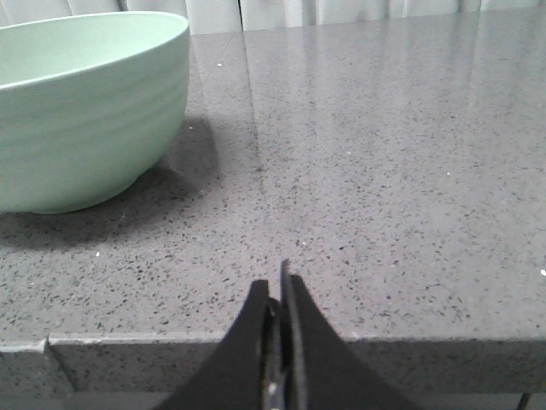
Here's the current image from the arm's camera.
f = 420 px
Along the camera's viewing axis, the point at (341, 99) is 40.6 cm out.
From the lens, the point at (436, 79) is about 42.8 cm away.
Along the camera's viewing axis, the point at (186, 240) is 24.0 cm out.
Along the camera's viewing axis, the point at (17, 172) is 20.9 cm out.
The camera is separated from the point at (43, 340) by 18.9 cm.
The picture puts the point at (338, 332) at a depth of 17.8 cm.
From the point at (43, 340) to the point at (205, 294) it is 7.3 cm.
